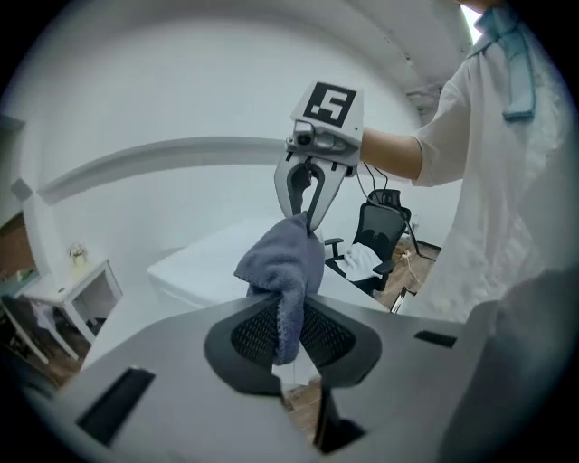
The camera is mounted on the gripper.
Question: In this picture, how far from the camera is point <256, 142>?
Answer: 90.7 centimetres.

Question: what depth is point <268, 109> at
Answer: 77.6 centimetres.

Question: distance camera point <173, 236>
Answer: 83.1 centimetres.

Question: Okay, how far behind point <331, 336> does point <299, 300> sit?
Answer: 2.7 centimetres.

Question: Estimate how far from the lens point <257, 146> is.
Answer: 94.8 centimetres.

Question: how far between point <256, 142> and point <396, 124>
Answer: 212.4 centimetres.

